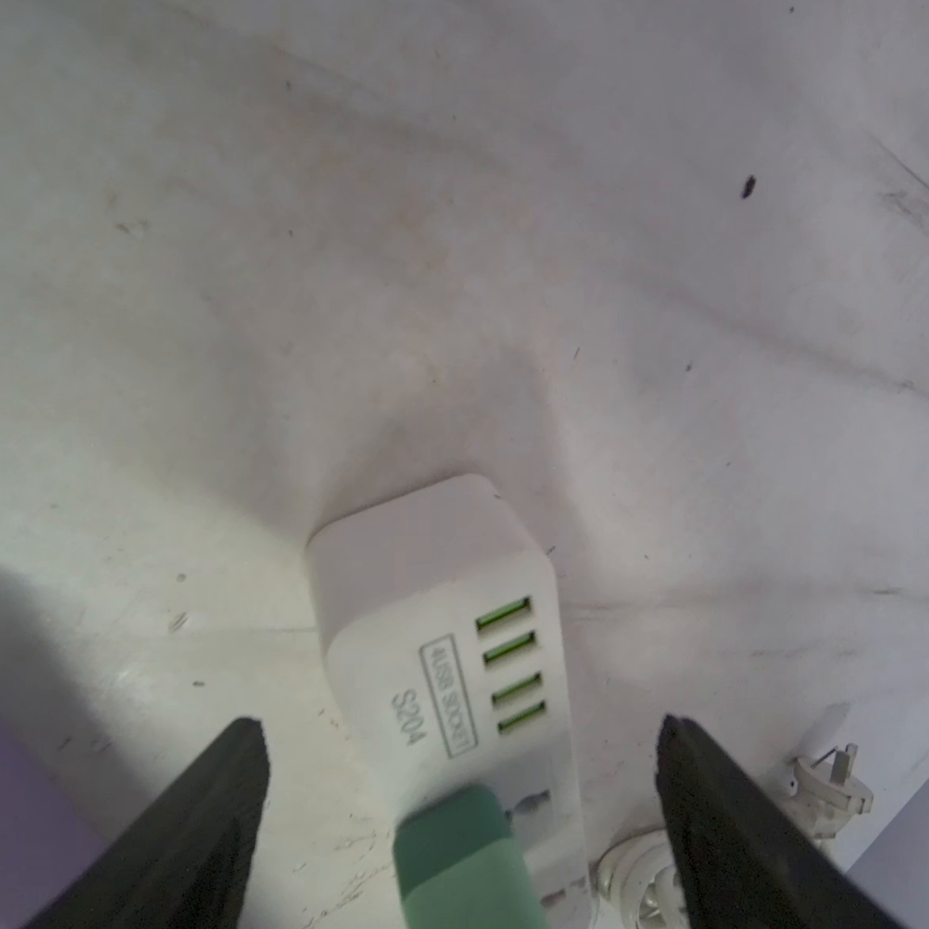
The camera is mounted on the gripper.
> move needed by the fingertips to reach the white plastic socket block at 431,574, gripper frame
8mm left, 19mm up and 22mm forward.
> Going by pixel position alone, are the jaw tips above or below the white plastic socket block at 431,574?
Below.
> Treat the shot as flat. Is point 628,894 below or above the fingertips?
Below.
